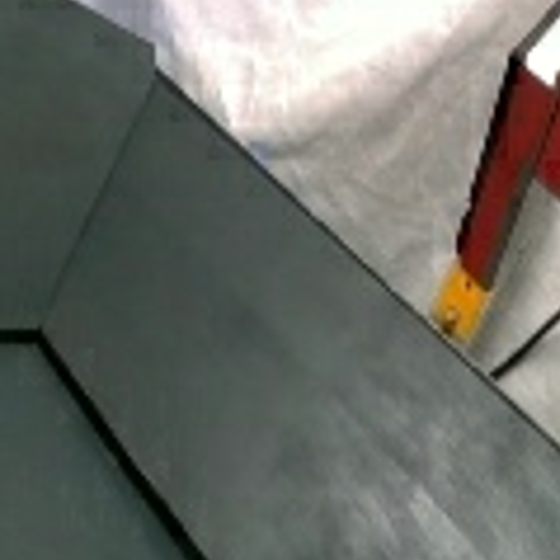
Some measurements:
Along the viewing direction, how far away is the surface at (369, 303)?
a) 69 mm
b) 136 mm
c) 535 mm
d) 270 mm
c) 535 mm

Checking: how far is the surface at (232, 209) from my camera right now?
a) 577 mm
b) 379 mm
a) 577 mm

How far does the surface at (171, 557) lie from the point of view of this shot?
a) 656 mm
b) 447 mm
b) 447 mm

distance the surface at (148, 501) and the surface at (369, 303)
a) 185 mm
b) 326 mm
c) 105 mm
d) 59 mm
a) 185 mm

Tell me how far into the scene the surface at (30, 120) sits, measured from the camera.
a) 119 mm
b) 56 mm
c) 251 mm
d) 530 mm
d) 530 mm

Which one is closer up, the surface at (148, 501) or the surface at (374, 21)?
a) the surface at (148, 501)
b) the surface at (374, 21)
a) the surface at (148, 501)

